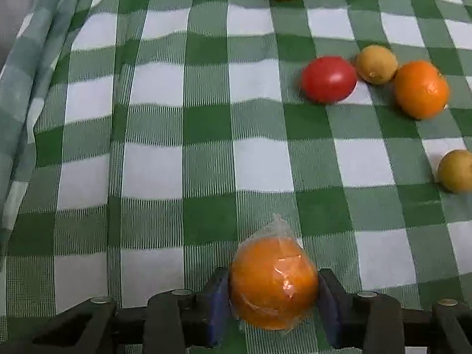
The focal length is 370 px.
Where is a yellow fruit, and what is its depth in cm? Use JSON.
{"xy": [377, 64], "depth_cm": 22.7}
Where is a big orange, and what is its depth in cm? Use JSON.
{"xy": [422, 89], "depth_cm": 21.6}
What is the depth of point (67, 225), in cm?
17.7
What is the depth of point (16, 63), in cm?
18.3
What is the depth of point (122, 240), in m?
0.176
